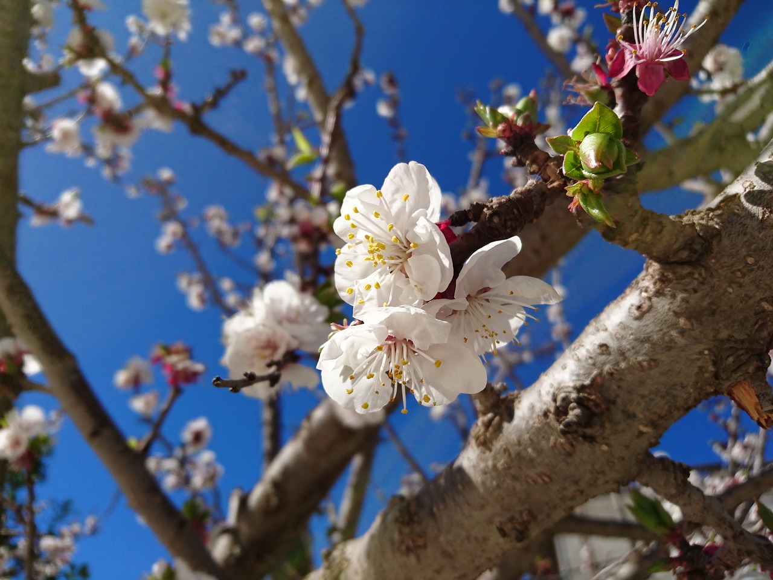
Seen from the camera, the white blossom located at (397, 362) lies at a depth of 9.9 centimeters.
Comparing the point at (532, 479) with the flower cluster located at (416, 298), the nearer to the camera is the flower cluster located at (416, 298).
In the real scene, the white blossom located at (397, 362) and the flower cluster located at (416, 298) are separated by 1.4 centimeters, point to point.
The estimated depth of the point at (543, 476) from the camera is 11.6 centimeters.
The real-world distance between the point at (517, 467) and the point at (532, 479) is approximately 0.4 centimeters.
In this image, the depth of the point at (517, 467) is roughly 11.9 centimeters.
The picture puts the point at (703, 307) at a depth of 9.9 centimeters.
